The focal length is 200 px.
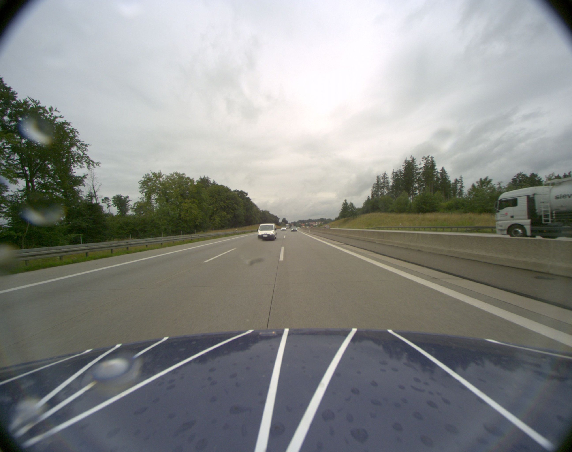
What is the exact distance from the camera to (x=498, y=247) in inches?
259

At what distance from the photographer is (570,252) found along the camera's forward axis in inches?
193

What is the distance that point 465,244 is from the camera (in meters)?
7.76

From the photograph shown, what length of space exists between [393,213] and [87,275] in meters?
69.9

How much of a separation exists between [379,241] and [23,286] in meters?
17.3

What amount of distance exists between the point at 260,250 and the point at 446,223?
33409mm

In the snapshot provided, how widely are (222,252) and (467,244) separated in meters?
12.6

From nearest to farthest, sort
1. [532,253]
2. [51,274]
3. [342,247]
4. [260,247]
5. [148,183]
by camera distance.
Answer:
1. [532,253]
2. [51,274]
3. [342,247]
4. [260,247]
5. [148,183]

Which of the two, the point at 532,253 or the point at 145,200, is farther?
the point at 145,200

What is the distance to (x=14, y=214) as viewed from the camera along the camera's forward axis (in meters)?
22.5

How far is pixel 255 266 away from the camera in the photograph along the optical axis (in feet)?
28.2

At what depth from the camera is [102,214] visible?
38891 millimetres

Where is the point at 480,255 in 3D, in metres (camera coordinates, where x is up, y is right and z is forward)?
(-0.98, 6.89, 7.14)

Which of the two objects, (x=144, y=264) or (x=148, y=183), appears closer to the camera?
(x=144, y=264)

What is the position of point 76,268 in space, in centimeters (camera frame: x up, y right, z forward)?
(-188, -978, 931)

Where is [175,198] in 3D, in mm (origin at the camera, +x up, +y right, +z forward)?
(9261, -34272, 61612)

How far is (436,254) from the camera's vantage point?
916 centimetres

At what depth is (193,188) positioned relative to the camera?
58.8 metres

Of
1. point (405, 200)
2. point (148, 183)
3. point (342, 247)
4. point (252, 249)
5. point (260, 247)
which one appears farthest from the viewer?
point (405, 200)

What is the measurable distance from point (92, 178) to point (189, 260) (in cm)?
5833

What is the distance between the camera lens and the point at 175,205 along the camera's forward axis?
175 feet

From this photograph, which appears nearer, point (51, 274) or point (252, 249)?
point (51, 274)

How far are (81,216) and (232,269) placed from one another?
148ft
